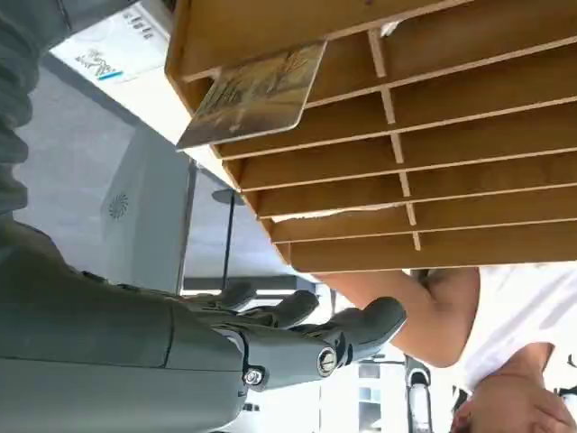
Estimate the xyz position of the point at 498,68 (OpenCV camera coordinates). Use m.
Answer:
(0.099, -0.070, 0.184)

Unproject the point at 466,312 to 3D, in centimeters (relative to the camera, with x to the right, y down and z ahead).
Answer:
(31.9, 17.2, 69.6)

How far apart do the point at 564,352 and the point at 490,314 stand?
0.172 meters

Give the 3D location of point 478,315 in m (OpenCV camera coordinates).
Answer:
(0.339, 0.177, 0.693)

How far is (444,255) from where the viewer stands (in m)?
0.260

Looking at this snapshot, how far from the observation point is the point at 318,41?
17.4 cm

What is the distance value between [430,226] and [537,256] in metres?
0.067

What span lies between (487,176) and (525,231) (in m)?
0.058

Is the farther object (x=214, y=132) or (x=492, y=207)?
(x=492, y=207)

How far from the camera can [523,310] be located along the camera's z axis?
0.696 meters

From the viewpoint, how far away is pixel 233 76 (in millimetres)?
186

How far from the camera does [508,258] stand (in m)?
0.243

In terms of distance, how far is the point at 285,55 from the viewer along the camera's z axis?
0.591 ft

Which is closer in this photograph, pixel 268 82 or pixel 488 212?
pixel 268 82

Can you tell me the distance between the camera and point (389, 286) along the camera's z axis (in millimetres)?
699

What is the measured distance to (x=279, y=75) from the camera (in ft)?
0.556

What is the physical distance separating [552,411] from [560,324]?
0.156 metres

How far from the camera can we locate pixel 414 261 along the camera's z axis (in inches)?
10.50

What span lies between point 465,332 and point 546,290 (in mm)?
169

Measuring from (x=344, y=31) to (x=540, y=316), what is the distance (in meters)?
0.726
